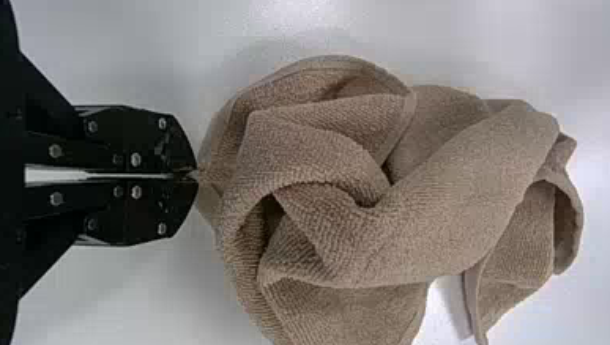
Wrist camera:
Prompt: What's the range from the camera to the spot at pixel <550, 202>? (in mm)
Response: I'd estimate 274 millimeters.

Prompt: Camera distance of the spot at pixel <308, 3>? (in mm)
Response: The camera is 241 millimeters from the spot at pixel <308, 3>.

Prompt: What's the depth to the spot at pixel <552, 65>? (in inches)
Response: Looks like 13.9 inches.

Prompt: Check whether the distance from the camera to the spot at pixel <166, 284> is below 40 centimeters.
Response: yes

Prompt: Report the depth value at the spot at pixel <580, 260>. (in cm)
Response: Maybe 37.8 centimeters.

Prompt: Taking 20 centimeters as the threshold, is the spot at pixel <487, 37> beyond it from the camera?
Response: yes

